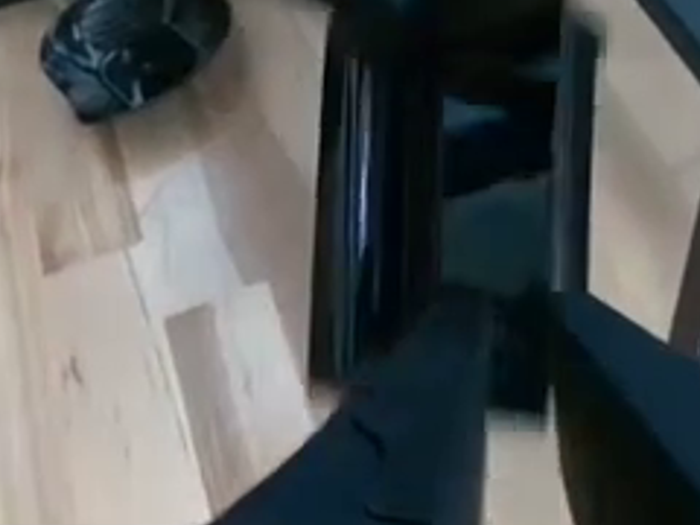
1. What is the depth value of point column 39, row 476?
It's 36.8 cm away.
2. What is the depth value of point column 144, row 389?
It's 38.0 cm away.
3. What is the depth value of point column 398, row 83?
It's 14.0 cm away.
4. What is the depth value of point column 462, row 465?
It's 7.0 cm away.
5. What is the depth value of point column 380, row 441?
It's 7.1 cm away.
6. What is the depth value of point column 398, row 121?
It's 14.0 cm away.
